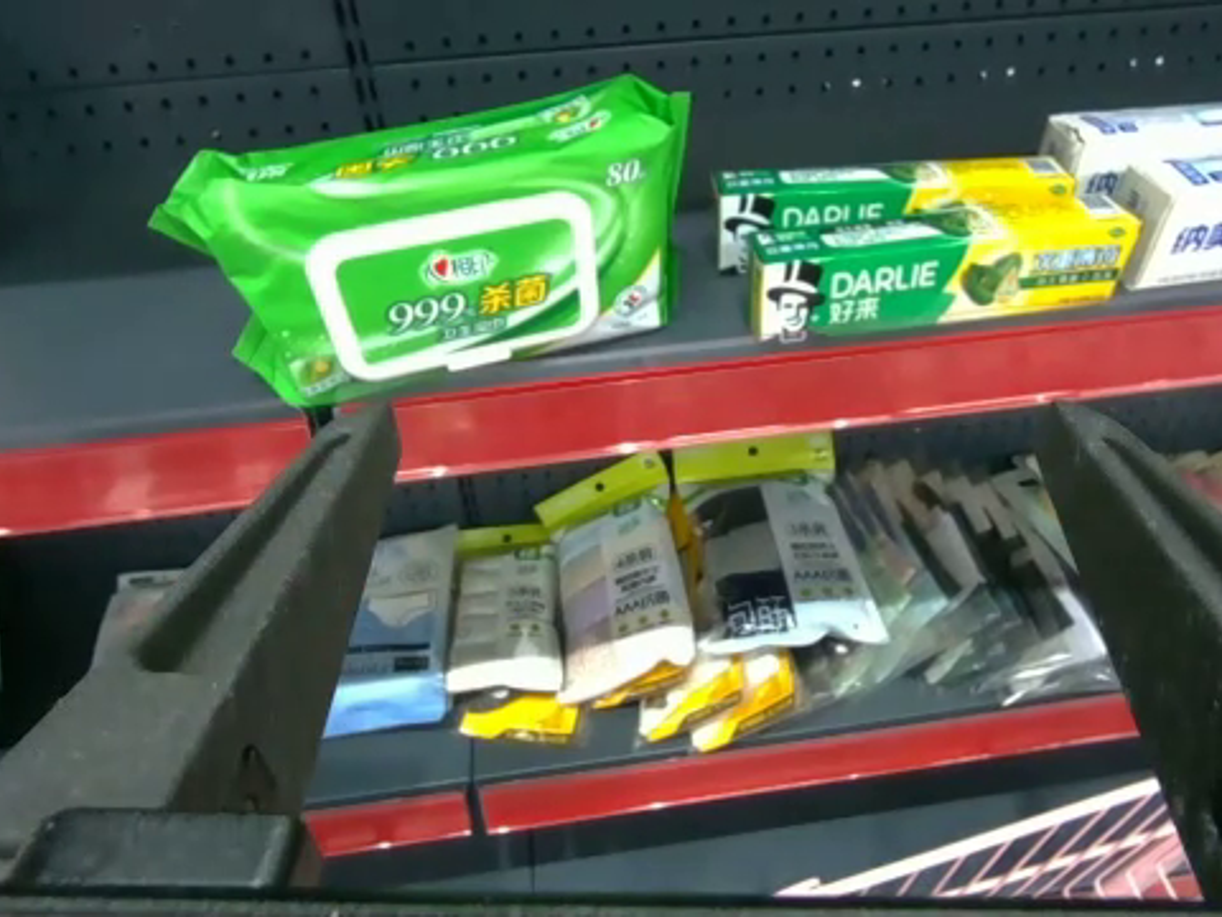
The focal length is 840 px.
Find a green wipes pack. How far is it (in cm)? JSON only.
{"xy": [444, 243], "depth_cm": 34.1}
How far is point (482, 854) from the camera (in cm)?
80.5
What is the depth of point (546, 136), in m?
0.354
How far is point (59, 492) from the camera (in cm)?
38.7
